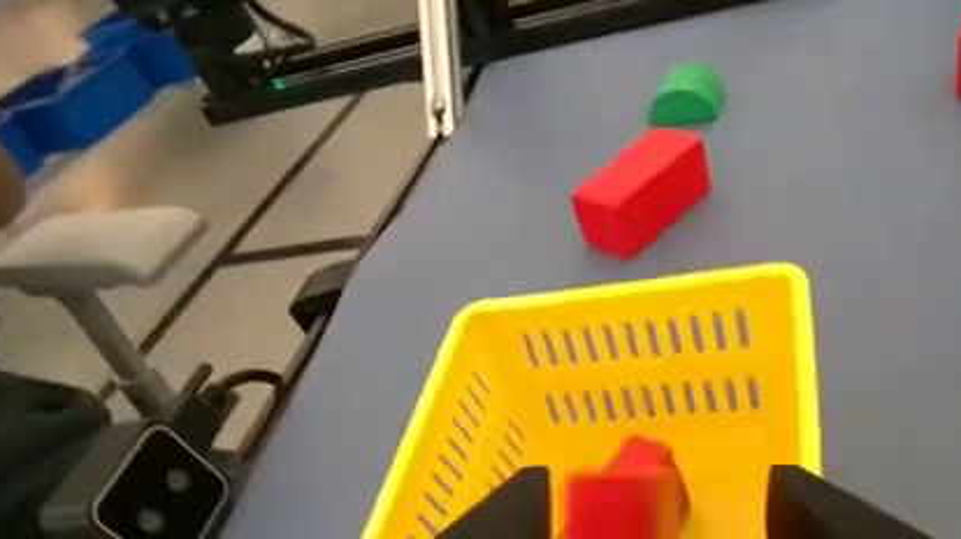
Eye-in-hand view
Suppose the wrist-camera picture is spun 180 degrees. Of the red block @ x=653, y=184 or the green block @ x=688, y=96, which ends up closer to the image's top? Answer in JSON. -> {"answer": "the red block"}
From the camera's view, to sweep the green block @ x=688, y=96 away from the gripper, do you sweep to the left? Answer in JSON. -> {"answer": "no"}
